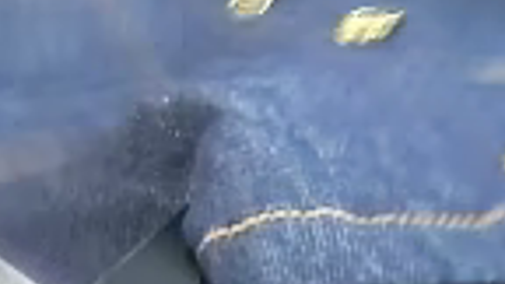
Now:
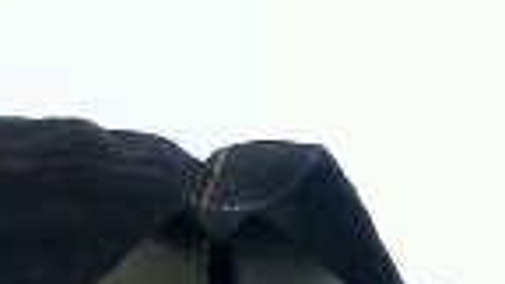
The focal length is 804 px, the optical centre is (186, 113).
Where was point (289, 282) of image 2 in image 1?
on the gripper
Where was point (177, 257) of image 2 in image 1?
on the gripper
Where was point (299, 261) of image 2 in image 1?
on the gripper
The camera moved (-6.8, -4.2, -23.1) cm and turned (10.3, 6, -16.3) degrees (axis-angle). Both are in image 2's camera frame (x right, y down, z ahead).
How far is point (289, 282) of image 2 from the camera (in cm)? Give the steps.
In image 1: it moves with the camera, so can't triangulate
Depth ≈ 12.3 cm
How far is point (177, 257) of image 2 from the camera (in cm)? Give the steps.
In image 1: it moves with the camera, so can't triangulate
Depth ≈ 13.3 cm
